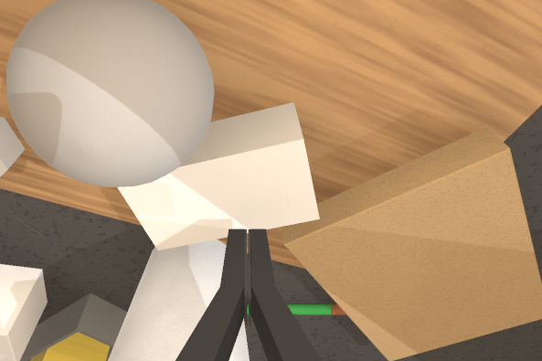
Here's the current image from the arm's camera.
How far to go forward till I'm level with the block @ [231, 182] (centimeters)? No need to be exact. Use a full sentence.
Along the gripper's pointing direction, the block @ [231, 182] lies ahead of the fingertips by 2 cm.

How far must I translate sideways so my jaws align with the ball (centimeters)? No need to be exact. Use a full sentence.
The lateral shift required before the jaws line up with the ball is 4 cm to the left.

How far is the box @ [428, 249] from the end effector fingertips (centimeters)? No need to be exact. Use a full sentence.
Right now, the box @ [428, 249] is 12 cm from the gripper tips.

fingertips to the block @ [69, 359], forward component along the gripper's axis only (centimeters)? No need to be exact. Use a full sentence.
Ignoring sideways offset, the block @ [69, 359] is ahead of the fingertips along the approach axis by 2 cm.

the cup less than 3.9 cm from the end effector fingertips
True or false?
false

